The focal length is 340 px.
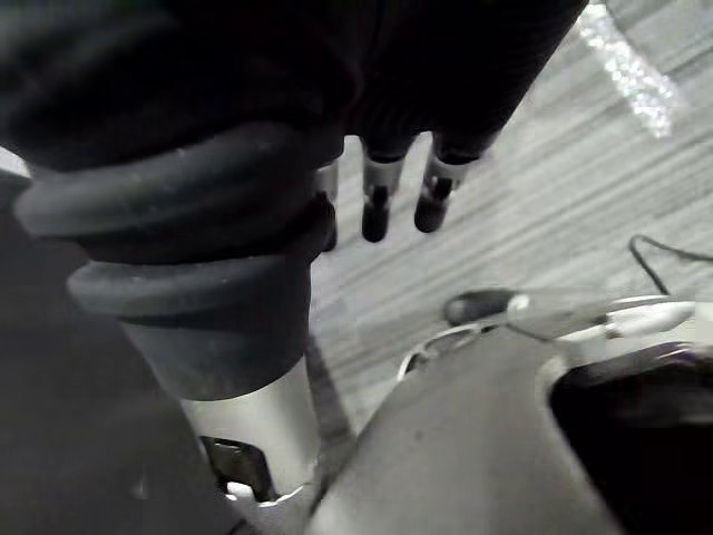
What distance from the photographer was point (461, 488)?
0.321 ft

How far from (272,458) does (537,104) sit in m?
0.688

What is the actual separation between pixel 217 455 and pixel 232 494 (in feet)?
0.068

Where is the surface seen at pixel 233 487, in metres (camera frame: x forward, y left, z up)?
(0.078, 0.027, -0.049)

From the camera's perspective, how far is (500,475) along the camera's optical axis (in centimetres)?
10.2

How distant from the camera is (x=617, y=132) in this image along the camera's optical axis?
1.718 ft

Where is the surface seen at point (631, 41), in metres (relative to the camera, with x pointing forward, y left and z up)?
(0.515, -0.452, 0.383)

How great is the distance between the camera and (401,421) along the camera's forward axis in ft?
0.427

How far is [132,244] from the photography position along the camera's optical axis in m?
0.048

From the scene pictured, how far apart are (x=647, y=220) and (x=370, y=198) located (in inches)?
22.29

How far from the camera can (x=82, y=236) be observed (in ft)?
0.152

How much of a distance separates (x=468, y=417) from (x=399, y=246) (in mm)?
512

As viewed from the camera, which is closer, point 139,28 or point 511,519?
point 139,28

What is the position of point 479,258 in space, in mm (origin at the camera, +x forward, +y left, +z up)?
(579, -229, 40)

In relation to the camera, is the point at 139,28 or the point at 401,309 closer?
the point at 139,28

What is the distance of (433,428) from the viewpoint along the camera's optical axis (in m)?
0.124

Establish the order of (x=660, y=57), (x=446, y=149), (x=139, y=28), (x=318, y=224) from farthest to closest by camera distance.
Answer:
1. (x=660, y=57)
2. (x=446, y=149)
3. (x=318, y=224)
4. (x=139, y=28)

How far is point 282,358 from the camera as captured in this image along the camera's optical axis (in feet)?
0.235

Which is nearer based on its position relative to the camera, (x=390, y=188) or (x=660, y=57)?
(x=390, y=188)

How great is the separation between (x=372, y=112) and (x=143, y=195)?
0.064 metres

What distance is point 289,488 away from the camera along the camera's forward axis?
0.082 m

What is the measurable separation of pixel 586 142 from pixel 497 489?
630 mm

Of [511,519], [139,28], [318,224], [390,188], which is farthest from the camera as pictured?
[390,188]
